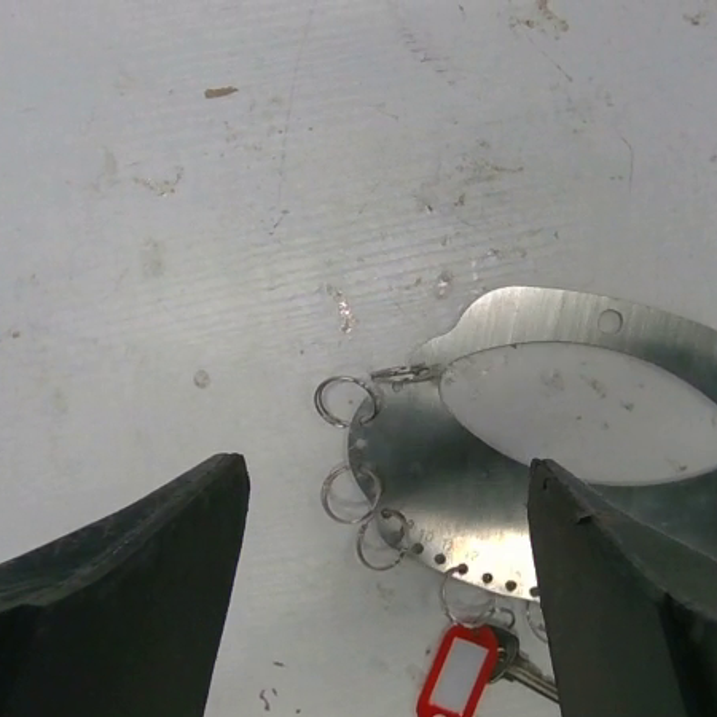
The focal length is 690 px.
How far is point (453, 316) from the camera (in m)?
0.263
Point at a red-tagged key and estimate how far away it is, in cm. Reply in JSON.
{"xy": [466, 657], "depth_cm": 26.8}
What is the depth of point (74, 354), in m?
0.269
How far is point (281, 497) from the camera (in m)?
0.269
